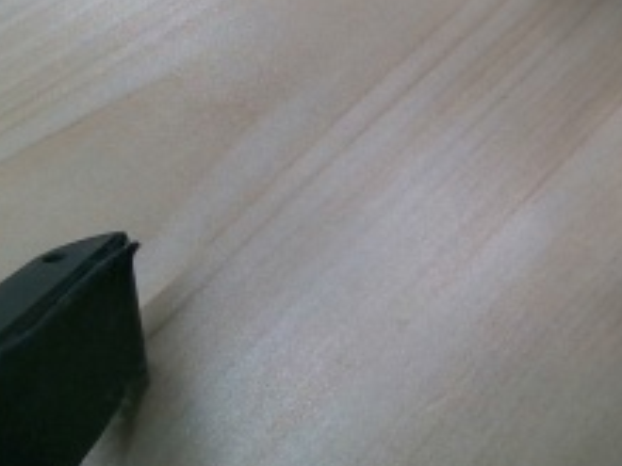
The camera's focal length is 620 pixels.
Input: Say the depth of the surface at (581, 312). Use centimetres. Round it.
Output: approx. 10 centimetres
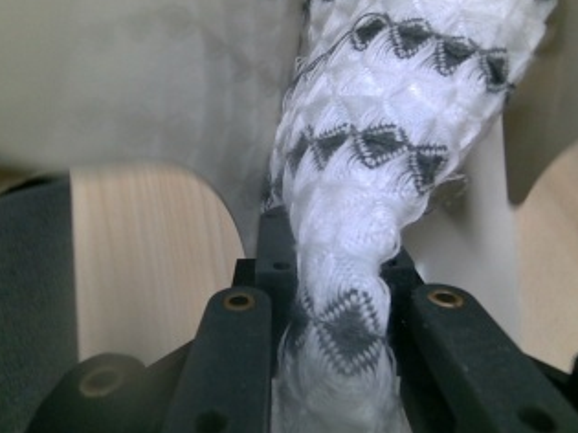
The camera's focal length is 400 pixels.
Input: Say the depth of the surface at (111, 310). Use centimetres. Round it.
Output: approx. 15 centimetres
